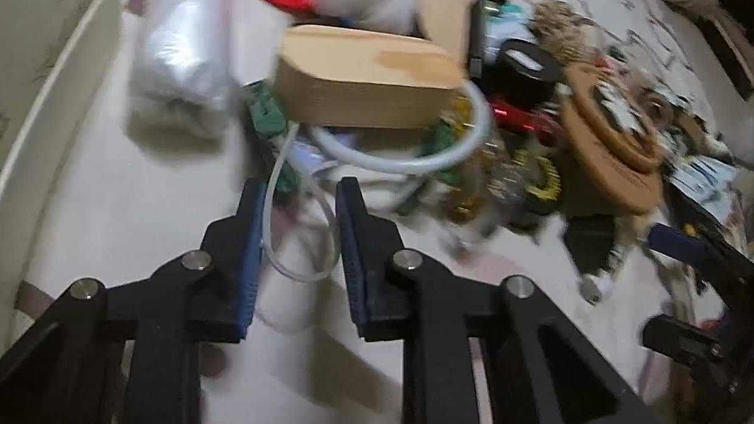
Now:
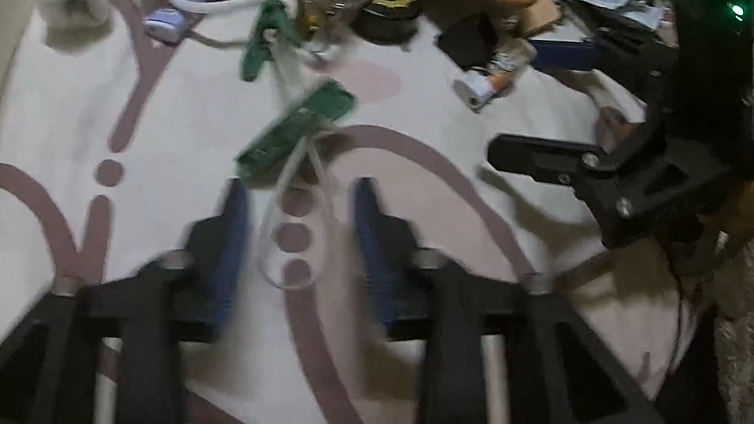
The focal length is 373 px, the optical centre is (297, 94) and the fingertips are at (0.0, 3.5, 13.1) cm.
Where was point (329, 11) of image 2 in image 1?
[489, 198]
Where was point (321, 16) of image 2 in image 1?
[480, 201]
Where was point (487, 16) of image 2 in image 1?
[614, 216]
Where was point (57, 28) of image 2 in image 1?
[148, 121]
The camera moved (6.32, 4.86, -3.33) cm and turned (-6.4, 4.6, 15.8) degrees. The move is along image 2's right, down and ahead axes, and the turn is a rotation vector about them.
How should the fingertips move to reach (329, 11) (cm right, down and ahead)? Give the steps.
Match in image 1: (489, 198)
Lens distortion: too large to triangulate
Depth ≈ 18.1 cm
Right of the camera ≈ 1.6 cm
Down from the camera ≈ -4.2 cm
From the fingertips = (right, down, depth) - fingertips = (1.6, -4.2, 18.1) - (0.0, 3.5, 13.1) = (1.6, -7.7, 5.0) cm
Is that point where the fingertips would close? no
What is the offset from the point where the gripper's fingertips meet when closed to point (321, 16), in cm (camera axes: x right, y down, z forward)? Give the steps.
Match in image 1: (480, 201)
Lens distortion: too large to triangulate
Depth ≈ 18.3 cm
Right of the camera = (x - centre x) · depth / focal length = (321 - 297) · 18.3 / 373 = 1.2 cm
Down from the camera = (y - centre y) · depth / focal length = (16 - 94) · 18.3 / 373 = -3.8 cm
From the fingertips = (right, down, depth) - fingertips = (1.2, -3.8, 18.3) - (0.0, 3.5, 13.1) = (1.2, -7.3, 5.2) cm
Is that point where the fingertips would close? no
